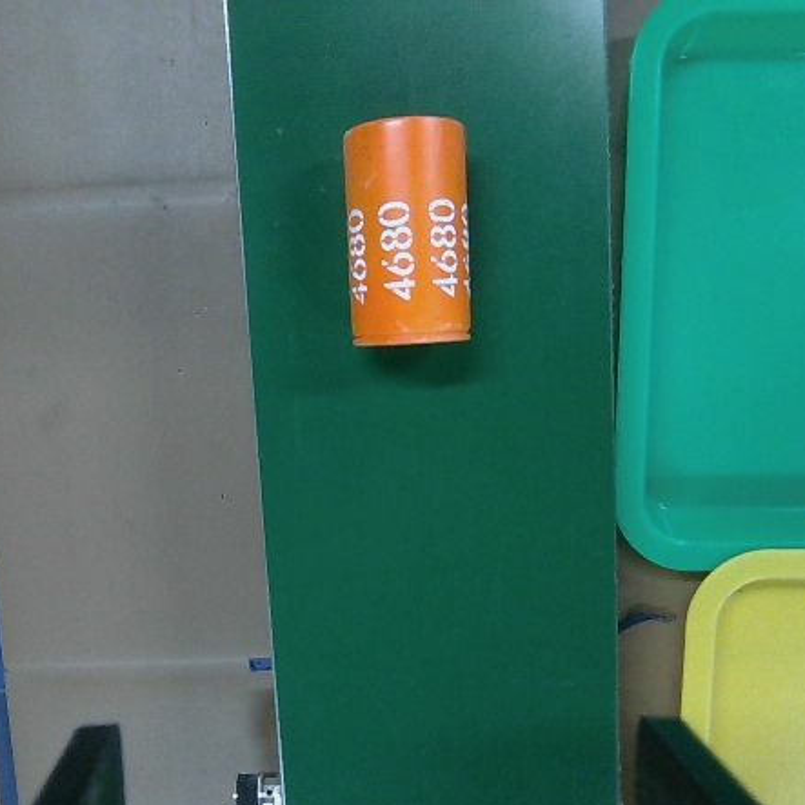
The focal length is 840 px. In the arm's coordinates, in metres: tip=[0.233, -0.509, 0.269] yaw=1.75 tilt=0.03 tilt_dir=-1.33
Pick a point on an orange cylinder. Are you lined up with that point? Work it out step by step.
Orange cylinder: at (407, 228)
Going straight down, the gripper lands at: (358, 529)
Error right in the image ≈ 0.018 m
Error up in the image ≈ 0.119 m
Image right, in the arm's axes = (cos(yaw), sin(yaw)) = (cos(1.75), sin(1.75)) = (-0.178, 0.984)
Image up, in the arm's axes = (-sin(yaw), cos(yaw)) = (-0.984, -0.178)
Move = error right × image right + error up × image up = 0.018 × (-0.178, 0.984) + 0.119 × (-0.984, -0.178) = (-0.120, -0.003) m
Target = tip + move = (0.233, -0.509) + (-0.120, -0.003) = (0.113, -0.512) m
Length of the move = √((-0.120)² + (-0.003)²) = 0.120 m
Lined up (within 0.02 m)? 0.120 ≥ 0.02, so no
